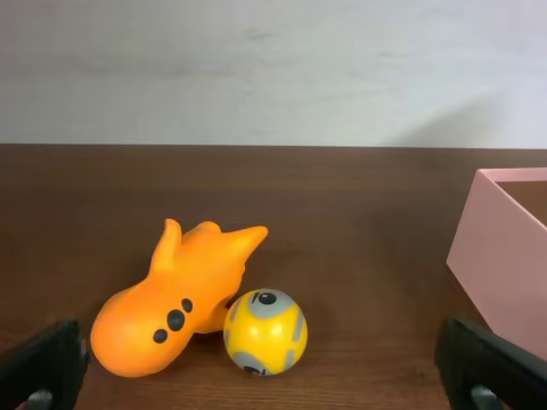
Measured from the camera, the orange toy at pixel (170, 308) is 10 in away.
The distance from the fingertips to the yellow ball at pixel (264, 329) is 6 in.
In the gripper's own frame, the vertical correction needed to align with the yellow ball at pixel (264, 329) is 4 in down.
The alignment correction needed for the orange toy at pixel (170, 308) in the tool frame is 2 in left and 4 in down.
